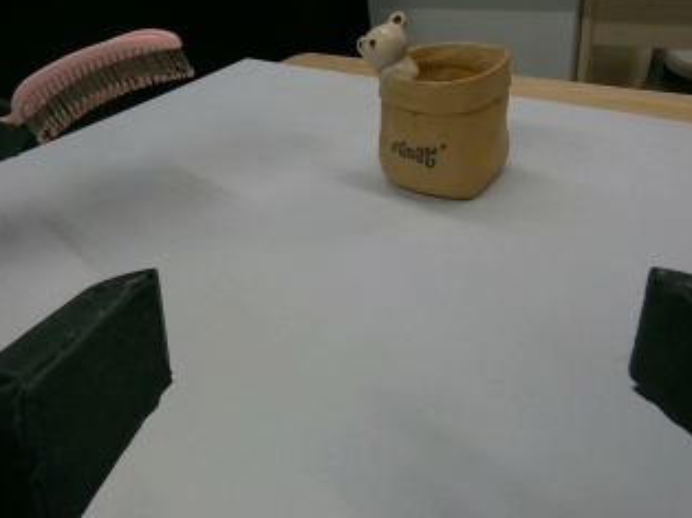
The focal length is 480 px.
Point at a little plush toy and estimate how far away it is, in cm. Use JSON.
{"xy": [382, 45], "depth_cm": 26.9}
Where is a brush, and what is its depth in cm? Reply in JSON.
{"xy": [135, 60], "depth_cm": 30.6}
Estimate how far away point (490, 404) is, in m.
0.188
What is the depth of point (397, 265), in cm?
26.4
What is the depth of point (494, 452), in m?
0.172
